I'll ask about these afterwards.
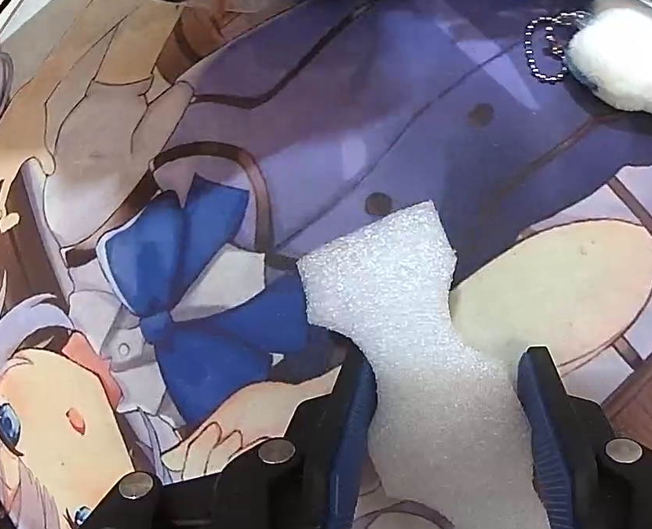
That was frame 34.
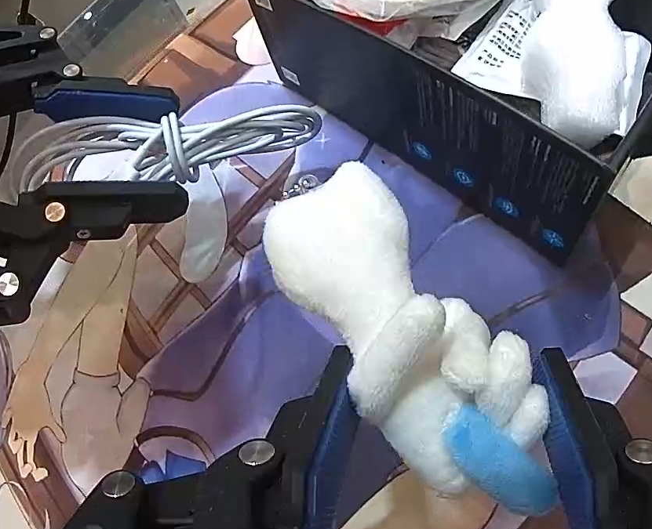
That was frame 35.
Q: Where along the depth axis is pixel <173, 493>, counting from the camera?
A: roughly 0.08 meters
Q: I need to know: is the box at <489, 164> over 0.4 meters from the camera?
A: no
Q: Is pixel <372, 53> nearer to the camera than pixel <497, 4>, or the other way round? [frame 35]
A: pixel <372, 53>
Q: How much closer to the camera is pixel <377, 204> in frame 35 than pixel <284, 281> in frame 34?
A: 0.02 meters
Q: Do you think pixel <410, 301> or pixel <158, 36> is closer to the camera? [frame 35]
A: pixel <410, 301>
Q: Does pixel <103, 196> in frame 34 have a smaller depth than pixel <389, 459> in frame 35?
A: yes
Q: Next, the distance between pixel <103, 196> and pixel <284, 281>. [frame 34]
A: roughly 0.07 meters
